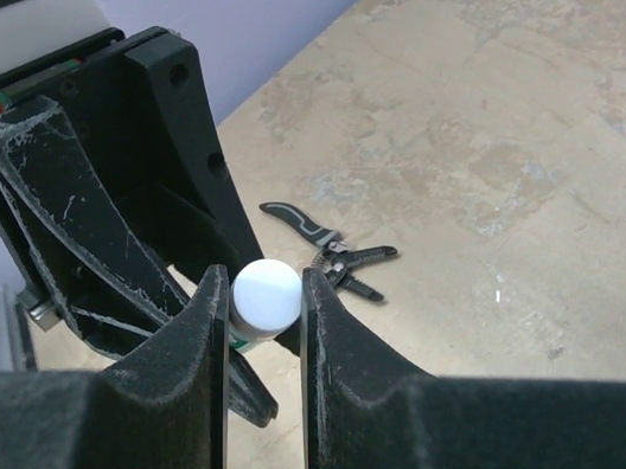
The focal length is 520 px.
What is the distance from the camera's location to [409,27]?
0.591 meters

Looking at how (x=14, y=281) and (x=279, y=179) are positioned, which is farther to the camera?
(x=14, y=281)

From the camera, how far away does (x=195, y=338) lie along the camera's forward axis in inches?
3.55

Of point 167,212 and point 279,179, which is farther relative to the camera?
point 279,179

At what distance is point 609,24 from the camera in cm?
46.4

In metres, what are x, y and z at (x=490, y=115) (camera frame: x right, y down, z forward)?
(0.155, -0.106, 0.465)

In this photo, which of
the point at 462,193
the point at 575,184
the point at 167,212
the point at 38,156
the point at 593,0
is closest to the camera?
the point at 38,156

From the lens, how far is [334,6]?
70.8 cm

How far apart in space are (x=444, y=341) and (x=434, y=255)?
0.237ft

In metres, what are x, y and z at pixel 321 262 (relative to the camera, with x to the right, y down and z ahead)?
(0.006, 0.024, 0.448)

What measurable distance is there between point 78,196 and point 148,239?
5.5 cm

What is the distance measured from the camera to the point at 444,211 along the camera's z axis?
0.431 meters

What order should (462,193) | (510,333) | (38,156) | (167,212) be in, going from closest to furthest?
(38,156) → (167,212) → (510,333) → (462,193)

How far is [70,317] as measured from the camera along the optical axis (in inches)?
7.10

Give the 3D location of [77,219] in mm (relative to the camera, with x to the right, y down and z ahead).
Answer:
(-67, -4, 141)

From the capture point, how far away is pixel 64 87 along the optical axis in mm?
141

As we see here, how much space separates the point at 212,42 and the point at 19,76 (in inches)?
21.32

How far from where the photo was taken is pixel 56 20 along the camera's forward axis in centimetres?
14.3

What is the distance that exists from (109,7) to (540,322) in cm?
53.3

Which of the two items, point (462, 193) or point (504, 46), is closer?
point (462, 193)

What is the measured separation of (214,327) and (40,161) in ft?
0.233

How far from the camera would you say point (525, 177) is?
0.416 meters

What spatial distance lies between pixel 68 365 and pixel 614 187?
0.528m
